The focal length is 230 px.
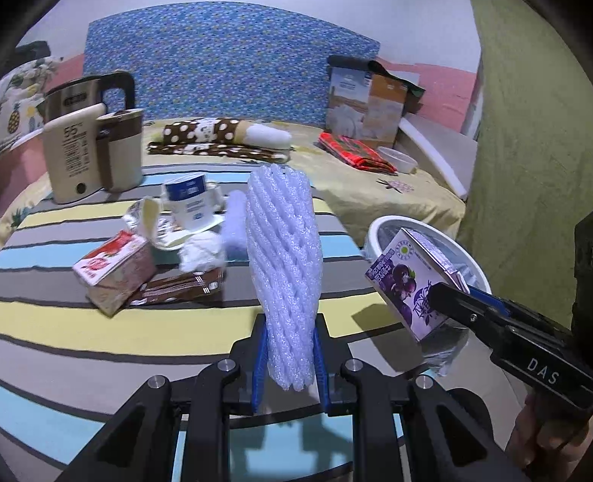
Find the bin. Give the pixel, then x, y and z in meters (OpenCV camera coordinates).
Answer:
[392,223], at (0.174, -0.034, 0.398)

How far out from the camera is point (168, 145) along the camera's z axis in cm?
66.9

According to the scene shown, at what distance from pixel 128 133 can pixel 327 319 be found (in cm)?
38.5

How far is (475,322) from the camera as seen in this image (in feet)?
0.326

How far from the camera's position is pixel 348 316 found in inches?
8.23

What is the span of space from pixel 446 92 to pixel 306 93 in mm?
888

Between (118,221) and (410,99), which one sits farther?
(410,99)

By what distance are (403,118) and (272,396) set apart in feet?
5.159

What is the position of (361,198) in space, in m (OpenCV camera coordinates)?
(0.200, -0.131, 0.691)

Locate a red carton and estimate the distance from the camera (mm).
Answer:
(112, 270), 143 mm

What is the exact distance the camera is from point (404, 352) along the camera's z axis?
0.183m

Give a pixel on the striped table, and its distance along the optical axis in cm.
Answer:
(105, 335), 13.2 cm

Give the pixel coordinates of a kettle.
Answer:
(93, 145)

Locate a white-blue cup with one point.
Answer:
[189, 202]

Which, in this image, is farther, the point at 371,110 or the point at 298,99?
the point at 298,99

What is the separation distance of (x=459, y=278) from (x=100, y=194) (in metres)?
0.495

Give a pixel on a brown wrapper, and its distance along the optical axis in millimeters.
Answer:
(180, 287), 182 millimeters

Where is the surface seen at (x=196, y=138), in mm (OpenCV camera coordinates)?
(-334, -354, 691)

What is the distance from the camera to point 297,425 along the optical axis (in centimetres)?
12.0

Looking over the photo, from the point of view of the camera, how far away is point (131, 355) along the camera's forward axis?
129 mm

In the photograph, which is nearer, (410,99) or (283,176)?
(283,176)

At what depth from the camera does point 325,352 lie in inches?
3.37

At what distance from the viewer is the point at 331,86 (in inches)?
49.57
